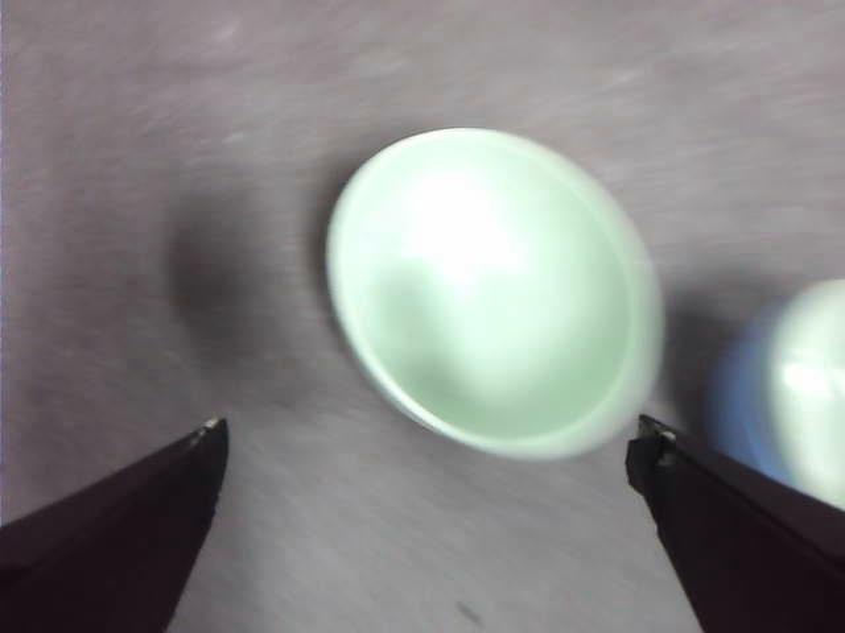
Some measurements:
1. Within 0.7 inches, is the end effector aimed at the green bowl located at (494, 286)?
no
2. Would moving the gripper 10 inches in its pointing direction leave it still before the green bowl located at (494, 286)?
no
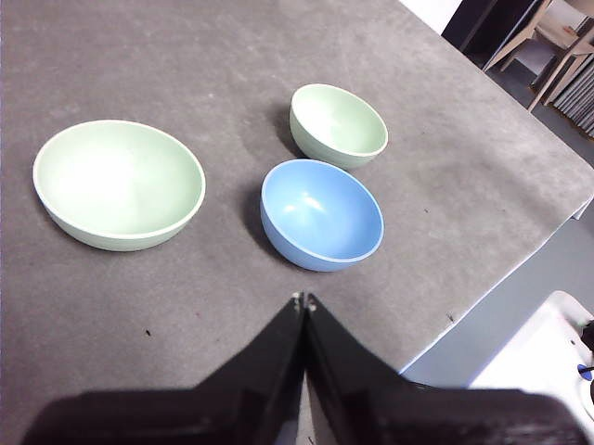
3. Would moving the gripper 9 inches in its pointing direction leave it still before the blue bowl located at (322, 220)?
yes
